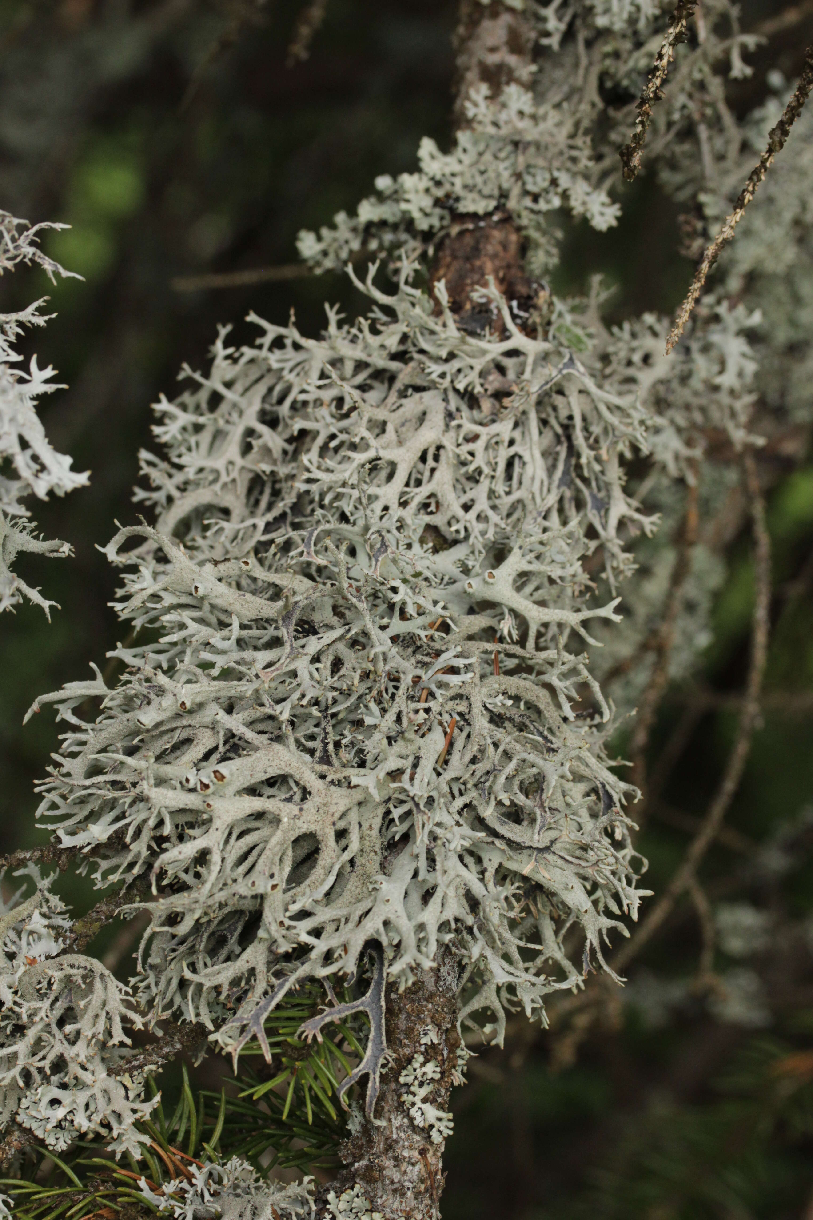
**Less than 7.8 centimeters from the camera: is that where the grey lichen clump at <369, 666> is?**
no

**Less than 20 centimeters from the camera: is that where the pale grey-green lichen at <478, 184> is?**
yes

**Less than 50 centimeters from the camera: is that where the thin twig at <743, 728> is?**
yes

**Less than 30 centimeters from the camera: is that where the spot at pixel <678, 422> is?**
yes

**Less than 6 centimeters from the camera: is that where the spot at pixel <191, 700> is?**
no

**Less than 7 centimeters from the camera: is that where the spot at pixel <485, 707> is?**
no

